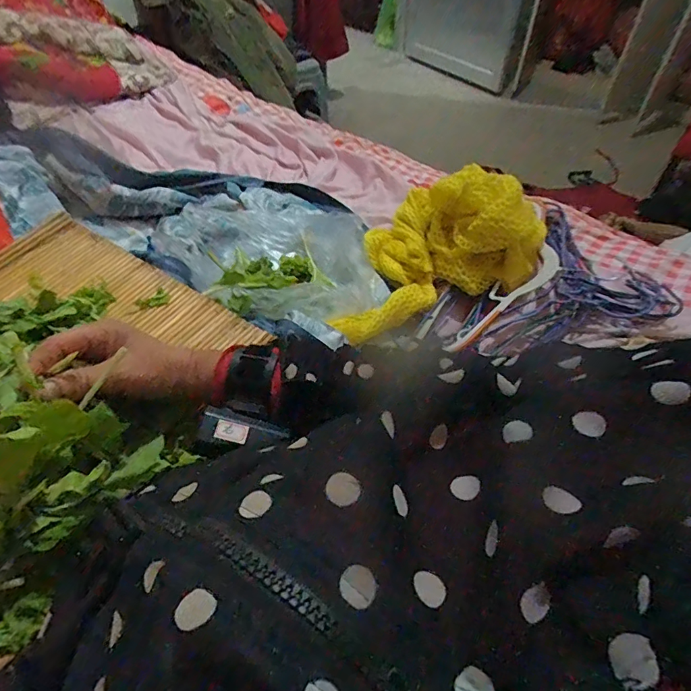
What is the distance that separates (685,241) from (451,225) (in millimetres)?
1052

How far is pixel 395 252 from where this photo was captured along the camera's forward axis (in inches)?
26.34

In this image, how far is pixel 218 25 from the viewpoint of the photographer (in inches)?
65.38

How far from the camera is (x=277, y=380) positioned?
1.142 ft

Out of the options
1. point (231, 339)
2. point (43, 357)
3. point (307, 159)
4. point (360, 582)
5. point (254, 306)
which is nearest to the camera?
point (360, 582)

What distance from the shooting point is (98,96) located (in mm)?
1083

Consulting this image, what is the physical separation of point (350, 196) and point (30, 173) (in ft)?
1.87

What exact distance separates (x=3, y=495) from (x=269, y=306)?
0.34 metres

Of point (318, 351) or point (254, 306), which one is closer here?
point (318, 351)

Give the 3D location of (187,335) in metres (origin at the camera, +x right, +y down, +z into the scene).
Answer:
(-0.164, -0.011, 0.467)

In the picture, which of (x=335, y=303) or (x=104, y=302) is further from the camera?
(x=335, y=303)

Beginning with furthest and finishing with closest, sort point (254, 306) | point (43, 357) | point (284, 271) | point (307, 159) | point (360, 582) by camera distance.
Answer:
point (307, 159)
point (284, 271)
point (254, 306)
point (43, 357)
point (360, 582)

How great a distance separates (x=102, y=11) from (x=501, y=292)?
4.658 feet

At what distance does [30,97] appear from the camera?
1.03 metres

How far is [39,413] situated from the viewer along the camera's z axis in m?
0.29

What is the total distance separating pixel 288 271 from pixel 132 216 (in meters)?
0.33

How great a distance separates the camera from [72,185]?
2.540 feet

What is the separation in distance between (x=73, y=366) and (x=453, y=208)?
50.1 cm

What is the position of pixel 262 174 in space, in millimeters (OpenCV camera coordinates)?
(-164, -340, 892)

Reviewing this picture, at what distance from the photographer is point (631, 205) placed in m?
1.85

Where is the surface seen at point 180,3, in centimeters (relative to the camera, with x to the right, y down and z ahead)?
(-60.2, -124.6, 163.8)

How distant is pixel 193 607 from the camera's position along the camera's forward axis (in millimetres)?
138

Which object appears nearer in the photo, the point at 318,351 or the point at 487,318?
the point at 318,351
